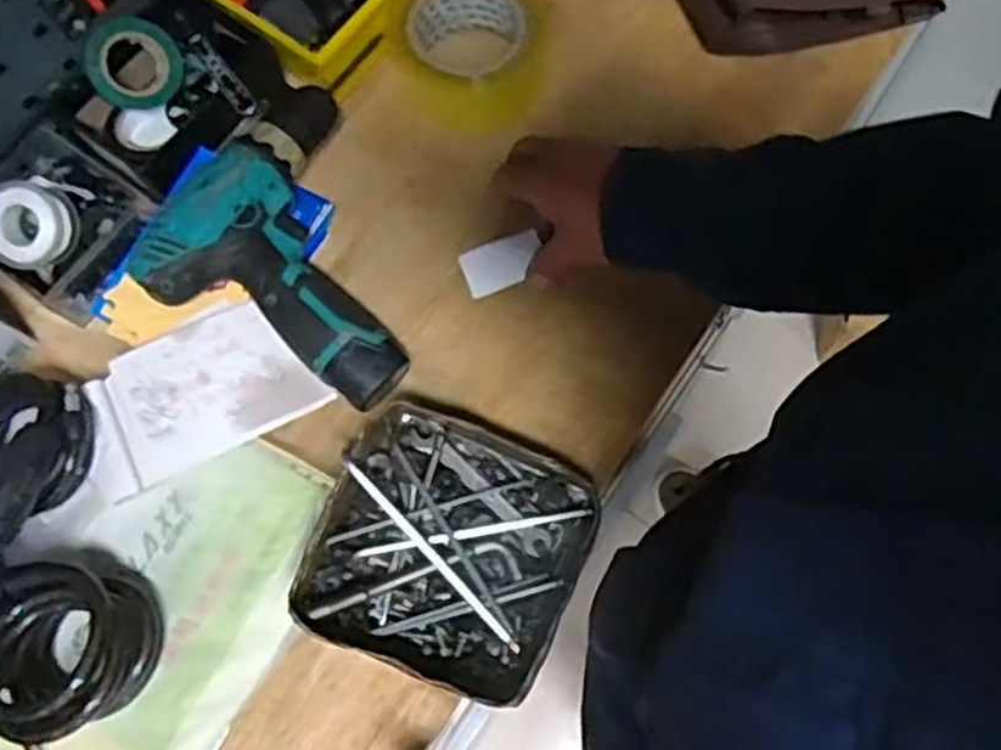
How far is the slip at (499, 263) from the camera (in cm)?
66.0
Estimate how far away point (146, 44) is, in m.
0.620
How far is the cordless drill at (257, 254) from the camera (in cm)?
61.3
